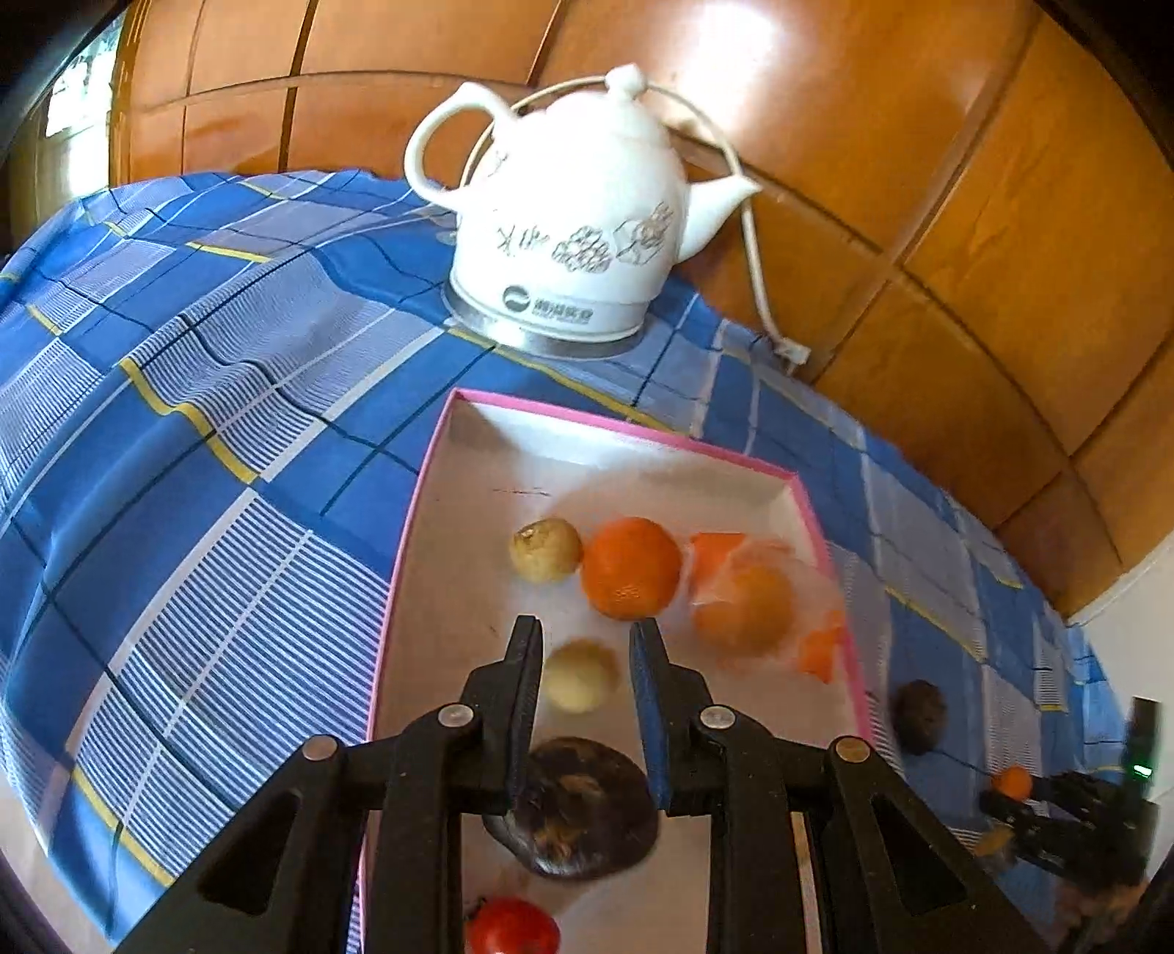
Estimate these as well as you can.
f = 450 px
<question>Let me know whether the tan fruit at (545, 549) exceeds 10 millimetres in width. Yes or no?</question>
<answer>Yes</answer>
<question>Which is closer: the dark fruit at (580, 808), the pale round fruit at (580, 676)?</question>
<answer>The dark fruit</answer>
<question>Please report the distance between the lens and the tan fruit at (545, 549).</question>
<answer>Roughly 16.1 centimetres</answer>
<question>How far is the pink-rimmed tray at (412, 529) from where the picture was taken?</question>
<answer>Roughly 14.4 centimetres</answer>
